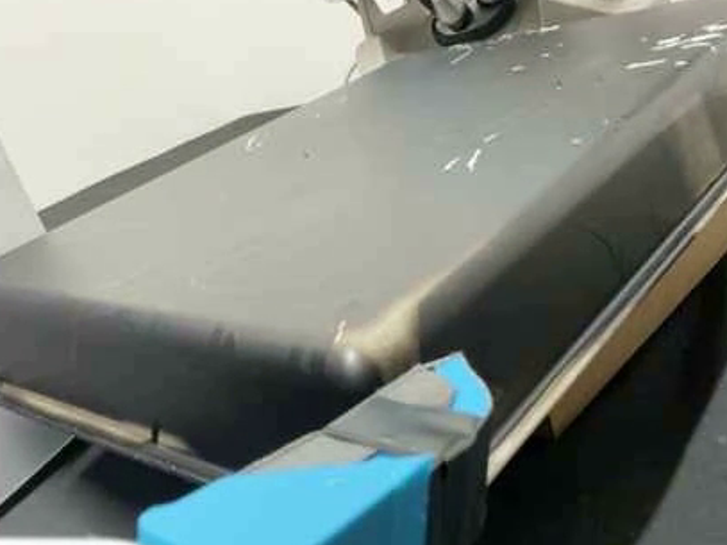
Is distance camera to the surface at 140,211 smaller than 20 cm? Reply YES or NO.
NO

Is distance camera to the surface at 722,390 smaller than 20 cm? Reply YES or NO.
NO

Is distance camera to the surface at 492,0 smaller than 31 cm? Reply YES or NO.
NO

